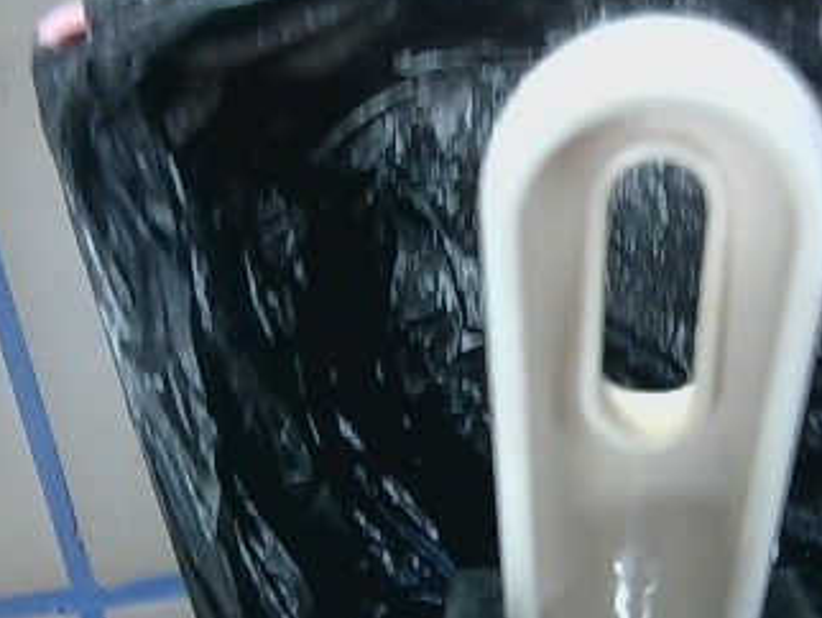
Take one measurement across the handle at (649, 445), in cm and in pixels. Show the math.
Physical span ≈ 3.3 cm
Opposite edges: (493, 420), (790, 469)
Span in pixels = √((790 − 493)² + (469 − 420)²) = 301 px
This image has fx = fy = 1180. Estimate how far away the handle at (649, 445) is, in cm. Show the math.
Distance = focal length × physical span ÷ span in pixels = 1180 × 3.3 ÷ 301 = 12.9 cm
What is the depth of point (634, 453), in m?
0.14
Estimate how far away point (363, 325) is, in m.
0.40
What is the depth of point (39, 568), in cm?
48.4
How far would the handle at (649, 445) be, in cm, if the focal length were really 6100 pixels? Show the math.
Distance = focal length × physical span ÷ span in pixels = 6100 × 3.3 ÷ 301 = 66.9 cm
